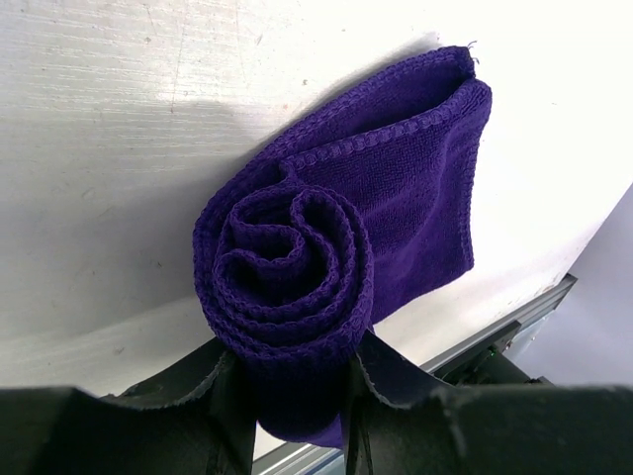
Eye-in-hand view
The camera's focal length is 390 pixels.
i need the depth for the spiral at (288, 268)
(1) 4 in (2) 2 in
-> (1) 4 in
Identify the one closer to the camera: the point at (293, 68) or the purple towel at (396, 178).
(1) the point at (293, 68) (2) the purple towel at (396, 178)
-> (1) the point at (293, 68)
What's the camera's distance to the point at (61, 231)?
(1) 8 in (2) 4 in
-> (2) 4 in
